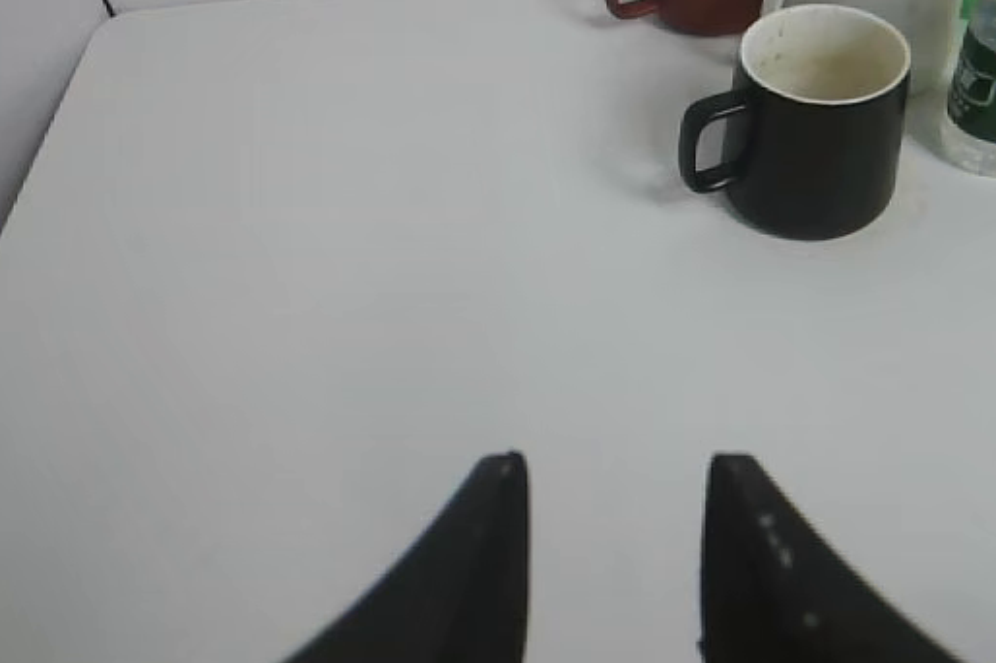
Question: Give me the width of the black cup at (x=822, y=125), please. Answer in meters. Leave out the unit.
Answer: 0.101

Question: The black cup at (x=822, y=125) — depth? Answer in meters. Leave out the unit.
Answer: 0.433

